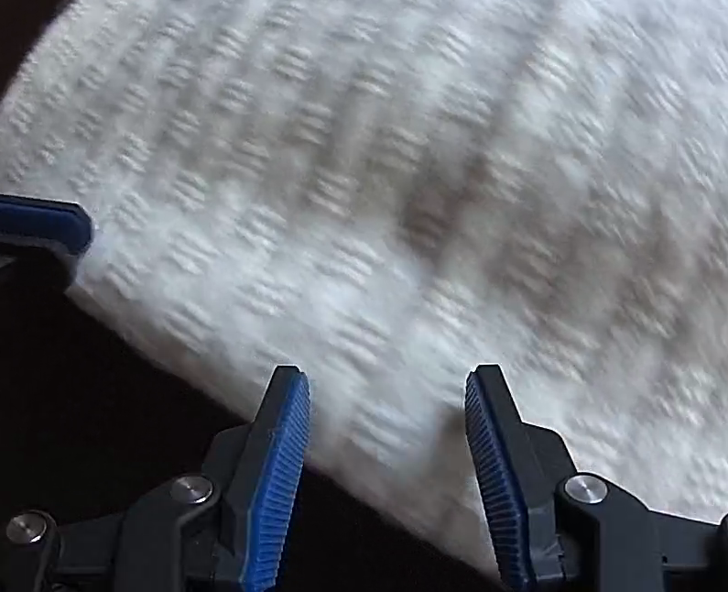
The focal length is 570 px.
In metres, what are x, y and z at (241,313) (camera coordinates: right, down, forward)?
(-0.034, 0.005, 0.153)

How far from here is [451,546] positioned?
123mm

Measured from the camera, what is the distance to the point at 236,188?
167 mm

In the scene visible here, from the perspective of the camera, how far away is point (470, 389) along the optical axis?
0.368 feet

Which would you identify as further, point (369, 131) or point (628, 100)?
point (369, 131)

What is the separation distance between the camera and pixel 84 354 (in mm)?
216

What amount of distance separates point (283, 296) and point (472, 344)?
0.052 m

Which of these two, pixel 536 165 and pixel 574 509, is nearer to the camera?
pixel 574 509

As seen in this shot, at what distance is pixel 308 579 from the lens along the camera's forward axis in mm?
159

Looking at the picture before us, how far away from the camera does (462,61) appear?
0.152m

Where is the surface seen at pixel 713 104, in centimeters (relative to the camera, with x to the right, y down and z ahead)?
(9.4, -4.9, 12.3)

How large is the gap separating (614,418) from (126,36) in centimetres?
23.5

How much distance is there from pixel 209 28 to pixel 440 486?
0.178 metres

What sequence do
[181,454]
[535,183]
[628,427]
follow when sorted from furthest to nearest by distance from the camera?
[181,454]
[535,183]
[628,427]

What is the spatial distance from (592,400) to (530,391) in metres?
0.014

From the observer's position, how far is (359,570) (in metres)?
0.155

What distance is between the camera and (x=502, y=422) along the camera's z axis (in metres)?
0.096

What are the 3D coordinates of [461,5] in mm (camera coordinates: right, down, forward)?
(31, -92, 160)

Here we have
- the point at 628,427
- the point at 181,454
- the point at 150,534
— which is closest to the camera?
the point at 150,534

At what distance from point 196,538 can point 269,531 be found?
0.040ft

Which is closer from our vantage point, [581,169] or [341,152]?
[581,169]

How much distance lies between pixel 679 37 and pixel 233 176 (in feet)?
0.470

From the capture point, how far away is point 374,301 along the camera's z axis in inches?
5.59
